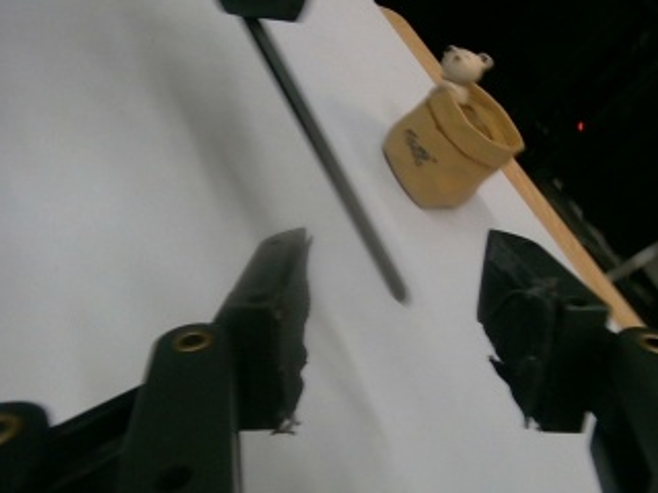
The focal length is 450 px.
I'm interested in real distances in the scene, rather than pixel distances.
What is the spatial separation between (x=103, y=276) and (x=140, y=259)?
0.018m

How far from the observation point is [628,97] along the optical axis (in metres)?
1.365

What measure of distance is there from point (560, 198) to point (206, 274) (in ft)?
7.402

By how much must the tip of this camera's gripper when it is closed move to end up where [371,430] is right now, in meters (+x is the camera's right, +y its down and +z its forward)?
(0.006, 0.082, 0.103)

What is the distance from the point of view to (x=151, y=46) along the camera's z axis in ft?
1.004

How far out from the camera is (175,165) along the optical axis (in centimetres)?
25.5

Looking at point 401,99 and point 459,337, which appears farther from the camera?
point 401,99

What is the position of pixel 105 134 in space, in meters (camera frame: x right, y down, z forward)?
(-0.119, -0.060, 0.245)

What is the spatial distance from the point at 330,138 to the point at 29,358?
24.2 cm

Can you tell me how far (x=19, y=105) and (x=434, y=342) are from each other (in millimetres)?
257

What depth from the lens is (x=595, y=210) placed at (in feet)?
6.756

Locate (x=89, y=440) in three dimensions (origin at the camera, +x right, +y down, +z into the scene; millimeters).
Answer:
(-33, 27, 63)

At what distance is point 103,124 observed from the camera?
0.249 meters

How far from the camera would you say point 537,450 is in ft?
0.840

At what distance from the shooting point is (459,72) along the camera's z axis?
302 mm

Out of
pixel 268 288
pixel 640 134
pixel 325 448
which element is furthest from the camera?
pixel 640 134

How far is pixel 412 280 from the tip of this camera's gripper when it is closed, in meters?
0.187

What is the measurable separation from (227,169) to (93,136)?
0.071 meters

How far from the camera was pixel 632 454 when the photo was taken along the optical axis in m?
0.062

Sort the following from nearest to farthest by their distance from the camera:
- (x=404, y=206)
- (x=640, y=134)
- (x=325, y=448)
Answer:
(x=325, y=448) → (x=404, y=206) → (x=640, y=134)

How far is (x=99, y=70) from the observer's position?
270 mm

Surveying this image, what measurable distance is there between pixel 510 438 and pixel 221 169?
0.759ft

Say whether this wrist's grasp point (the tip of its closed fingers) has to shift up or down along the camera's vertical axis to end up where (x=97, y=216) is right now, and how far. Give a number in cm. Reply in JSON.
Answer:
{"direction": "up", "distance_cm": 2.0}

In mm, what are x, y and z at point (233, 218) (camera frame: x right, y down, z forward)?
(-53, -15, 252)

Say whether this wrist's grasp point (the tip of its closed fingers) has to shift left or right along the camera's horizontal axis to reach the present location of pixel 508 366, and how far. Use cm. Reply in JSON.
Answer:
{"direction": "right", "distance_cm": 2.3}

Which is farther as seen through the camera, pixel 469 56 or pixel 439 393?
pixel 469 56

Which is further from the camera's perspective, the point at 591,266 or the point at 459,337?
the point at 591,266
